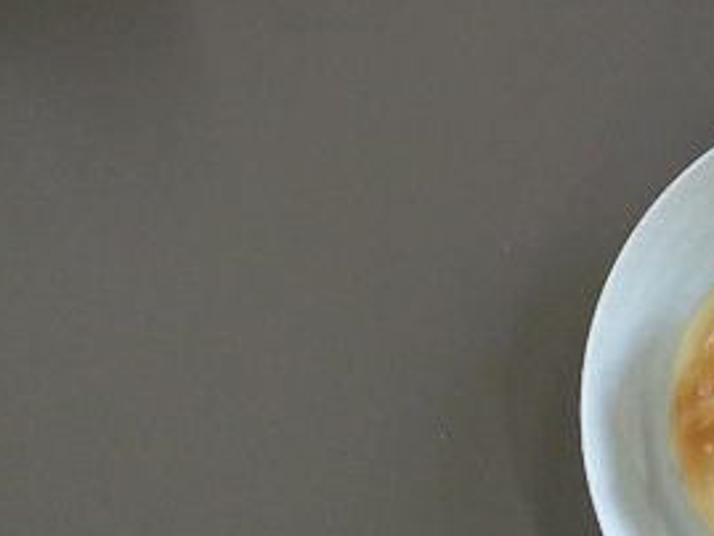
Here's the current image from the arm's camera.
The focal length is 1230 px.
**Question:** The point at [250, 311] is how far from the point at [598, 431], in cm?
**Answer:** 12.2cm

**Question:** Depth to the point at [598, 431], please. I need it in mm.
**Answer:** 374mm

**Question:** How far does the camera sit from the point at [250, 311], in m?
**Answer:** 0.420m

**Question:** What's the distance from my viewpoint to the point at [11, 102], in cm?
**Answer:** 44.4cm

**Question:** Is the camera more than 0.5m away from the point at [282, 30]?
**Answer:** no

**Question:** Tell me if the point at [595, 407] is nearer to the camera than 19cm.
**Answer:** no

